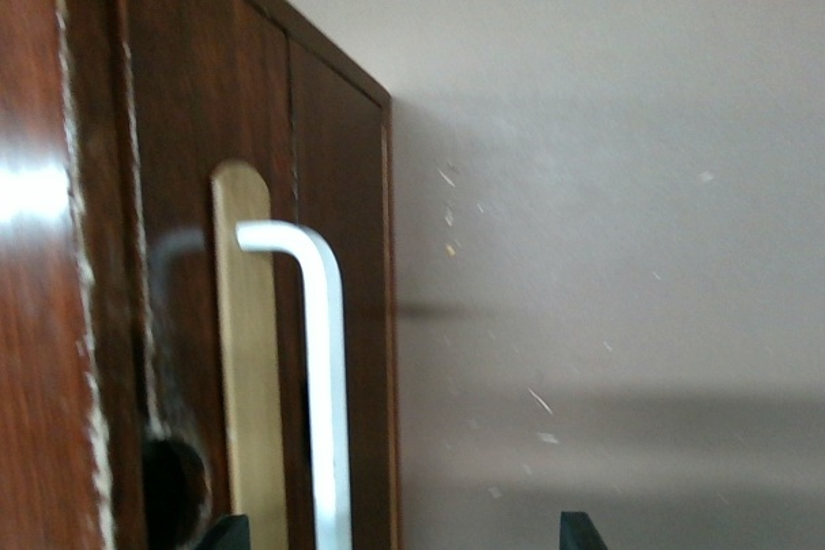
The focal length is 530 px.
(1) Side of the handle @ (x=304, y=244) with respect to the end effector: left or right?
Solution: Left, as far as I can tell.
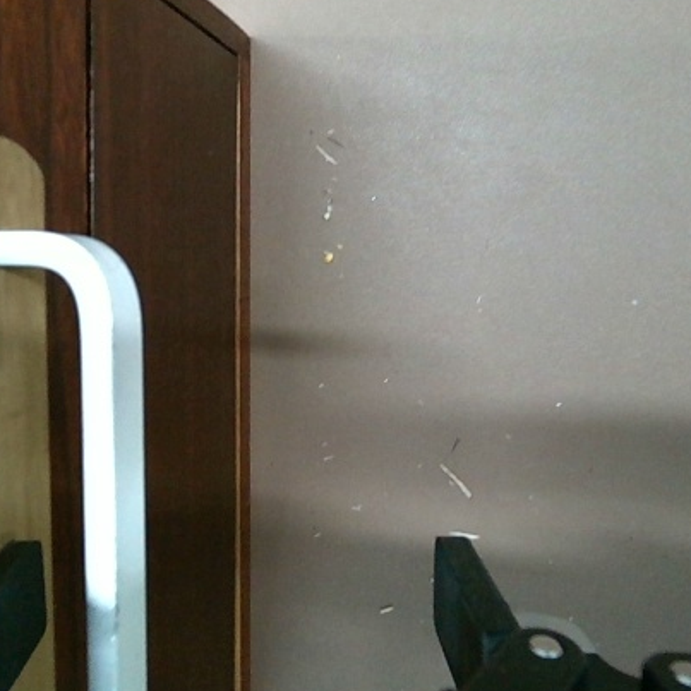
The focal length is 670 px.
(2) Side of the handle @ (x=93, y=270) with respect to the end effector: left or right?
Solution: Left, as far as I can tell.
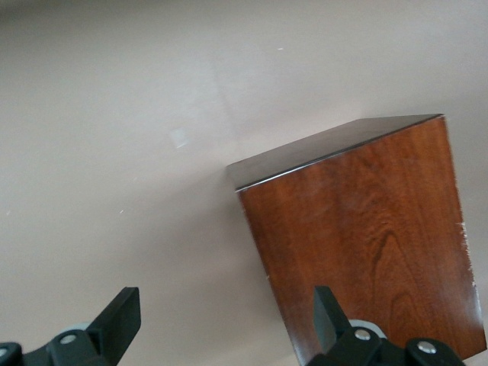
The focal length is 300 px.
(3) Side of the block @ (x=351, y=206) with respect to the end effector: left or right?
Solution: Right, as far as I can tell.
